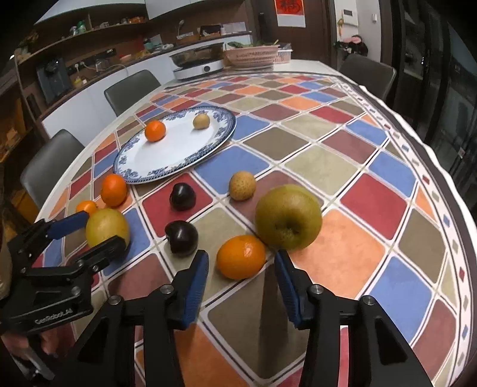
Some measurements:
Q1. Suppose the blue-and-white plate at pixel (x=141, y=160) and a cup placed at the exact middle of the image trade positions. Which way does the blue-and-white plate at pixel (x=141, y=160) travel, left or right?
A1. right

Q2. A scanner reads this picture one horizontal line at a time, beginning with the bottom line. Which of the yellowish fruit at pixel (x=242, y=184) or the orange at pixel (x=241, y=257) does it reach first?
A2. the orange

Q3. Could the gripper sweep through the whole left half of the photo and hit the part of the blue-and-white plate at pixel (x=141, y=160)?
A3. yes

